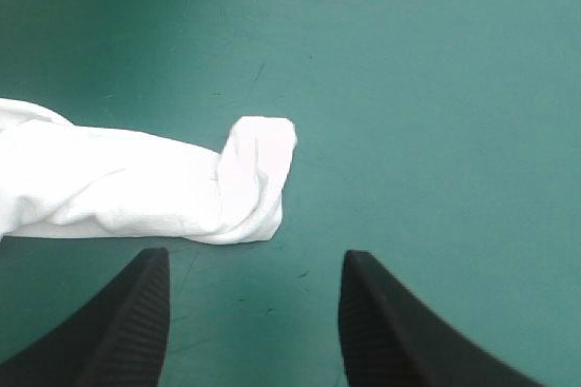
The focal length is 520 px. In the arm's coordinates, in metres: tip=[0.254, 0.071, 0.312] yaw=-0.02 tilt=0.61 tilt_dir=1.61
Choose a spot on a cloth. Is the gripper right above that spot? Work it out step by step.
Cloth: pixel (2, 168)
Where the gripper would land: (261, 282)
Offset right in the image ≈ -0.173 m
Offset up in the image ≈ 0.071 m
Image right, in the arm's axes = (cos(yaw), sin(yaw)) = (cos(-0.02), sin(-0.02)) = (1.000, -0.020)
Image up, in the arm's axes = (-sin(yaw), cos(yaw)) = (0.020, 1.000)
Move = offset right · image right + offset up · image up = -0.173 · (1.000, -0.020) + 0.071 · (0.020, 1.000) = (-0.172, 0.074) m
Target = tip + move = (0.254, 0.071) + (-0.172, 0.074) = (0.082, 0.145) m
Length of the move = √((-0.172)² + 0.074²) = 0.187 m
Lined up (within 0.02 m)? 0.187 ≥ 0.02, so no
